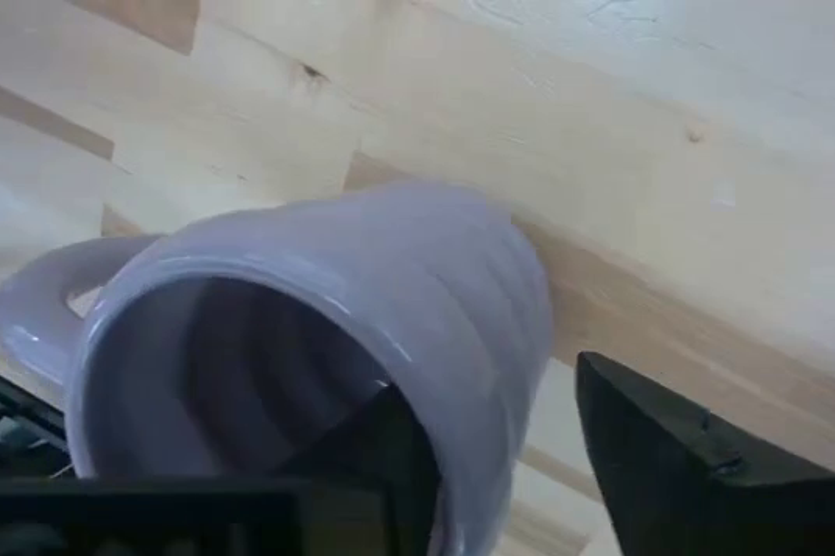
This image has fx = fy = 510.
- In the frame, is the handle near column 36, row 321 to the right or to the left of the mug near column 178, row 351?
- left
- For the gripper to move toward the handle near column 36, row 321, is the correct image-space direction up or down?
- up
